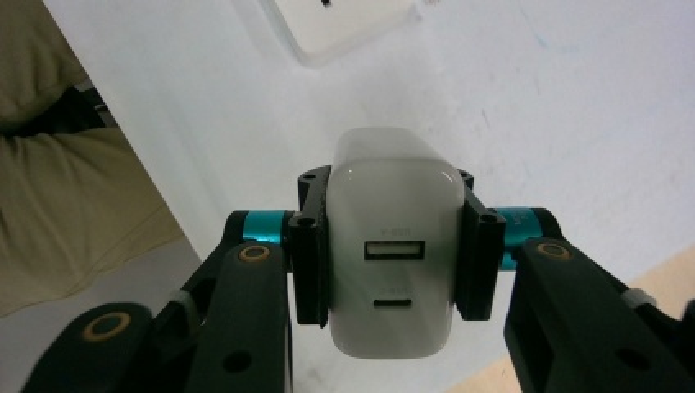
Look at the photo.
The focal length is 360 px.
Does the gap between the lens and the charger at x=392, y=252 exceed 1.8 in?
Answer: yes
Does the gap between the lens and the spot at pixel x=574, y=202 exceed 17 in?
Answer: no
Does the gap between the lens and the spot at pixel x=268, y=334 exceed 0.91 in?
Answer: yes
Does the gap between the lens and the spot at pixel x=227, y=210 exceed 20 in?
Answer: no
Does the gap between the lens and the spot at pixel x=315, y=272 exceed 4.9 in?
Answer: no
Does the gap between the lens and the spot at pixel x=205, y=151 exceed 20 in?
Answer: no
